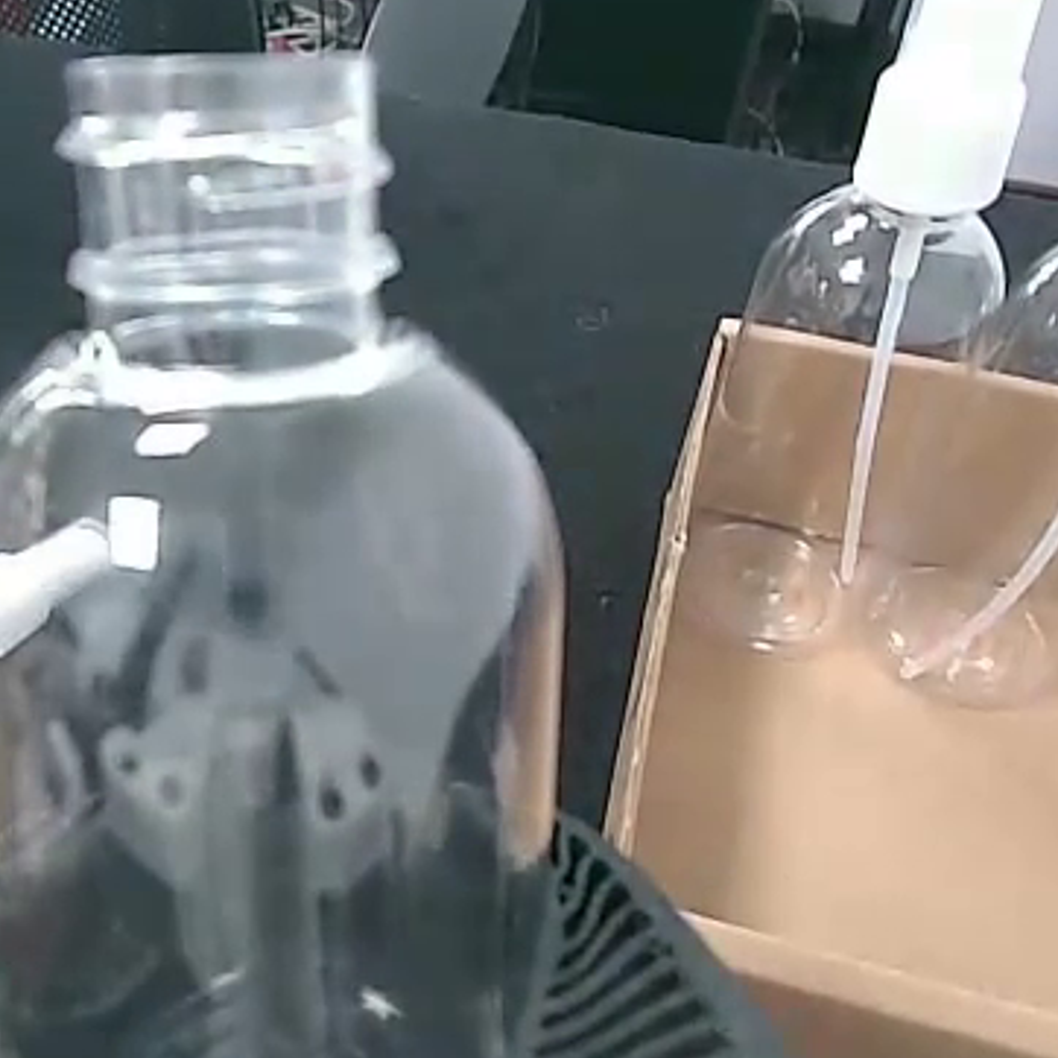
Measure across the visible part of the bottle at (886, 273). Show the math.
Real span ≈ 3.9 cm
Endpoints: (789, 224), (977, 320)
Apparent span = √((977 − 789)² + (320 − 224)²) = 211 px
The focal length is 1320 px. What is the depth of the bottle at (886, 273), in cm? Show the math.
Depth = focal length × real span / apparent span = 1320 × 3.9 / 211 = 24.4 cm
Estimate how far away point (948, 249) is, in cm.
24.1
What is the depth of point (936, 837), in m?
0.26
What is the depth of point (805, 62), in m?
1.80
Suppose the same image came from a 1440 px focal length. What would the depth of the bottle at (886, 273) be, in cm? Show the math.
Depth = focal length × real span / apparent span = 1440 × 3.9 / 211 = 26.6 cm
